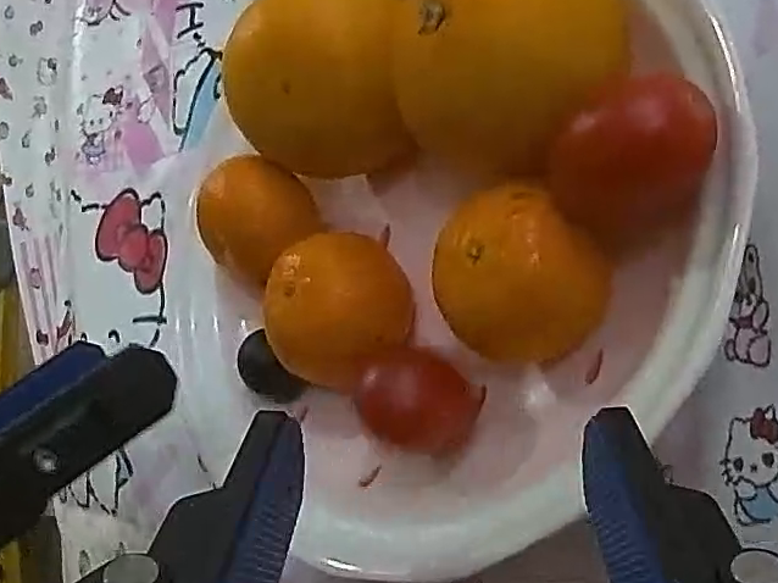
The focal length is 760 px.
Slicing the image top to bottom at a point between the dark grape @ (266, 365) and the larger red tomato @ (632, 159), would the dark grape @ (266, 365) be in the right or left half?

left

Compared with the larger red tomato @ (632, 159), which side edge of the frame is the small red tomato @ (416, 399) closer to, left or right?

left

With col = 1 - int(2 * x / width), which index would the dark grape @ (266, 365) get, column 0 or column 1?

column 1

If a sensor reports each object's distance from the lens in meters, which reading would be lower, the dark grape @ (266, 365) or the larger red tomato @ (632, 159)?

the larger red tomato

